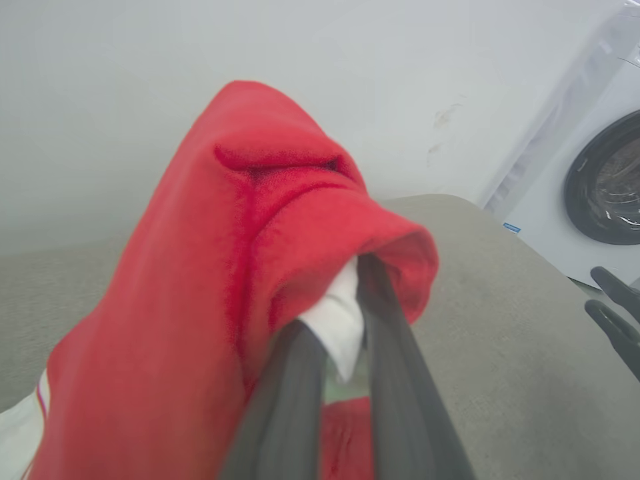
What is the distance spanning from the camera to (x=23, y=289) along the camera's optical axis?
0.29m

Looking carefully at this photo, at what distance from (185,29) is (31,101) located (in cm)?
19.7

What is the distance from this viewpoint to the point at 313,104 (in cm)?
54.6

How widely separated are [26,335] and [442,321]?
15.21 inches

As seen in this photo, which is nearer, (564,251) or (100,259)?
(100,259)

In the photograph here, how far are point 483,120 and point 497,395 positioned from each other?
666mm

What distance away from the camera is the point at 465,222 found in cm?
61.2

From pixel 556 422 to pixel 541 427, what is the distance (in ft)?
0.09

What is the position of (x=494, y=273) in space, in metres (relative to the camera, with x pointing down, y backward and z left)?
(0.054, -0.498, -0.280)

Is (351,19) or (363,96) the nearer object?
(351,19)

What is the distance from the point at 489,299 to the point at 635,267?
0.96m

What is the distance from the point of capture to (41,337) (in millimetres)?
265

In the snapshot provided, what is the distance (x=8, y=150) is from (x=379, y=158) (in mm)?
578

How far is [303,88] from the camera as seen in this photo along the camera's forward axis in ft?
1.70

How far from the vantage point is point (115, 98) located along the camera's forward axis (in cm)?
43.1

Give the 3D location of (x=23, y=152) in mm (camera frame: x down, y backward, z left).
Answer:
(-110, -432, 369)

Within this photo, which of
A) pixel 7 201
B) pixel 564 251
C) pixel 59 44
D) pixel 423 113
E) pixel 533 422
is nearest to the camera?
pixel 533 422

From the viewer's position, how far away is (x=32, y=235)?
50.7 cm

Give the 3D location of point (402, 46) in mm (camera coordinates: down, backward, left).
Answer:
(-334, -536, -140)

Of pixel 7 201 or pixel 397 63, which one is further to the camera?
pixel 397 63

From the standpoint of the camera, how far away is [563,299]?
50.1cm

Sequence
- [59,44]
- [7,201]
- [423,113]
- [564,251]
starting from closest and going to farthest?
[59,44], [7,201], [423,113], [564,251]

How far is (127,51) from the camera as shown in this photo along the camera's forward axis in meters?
0.40
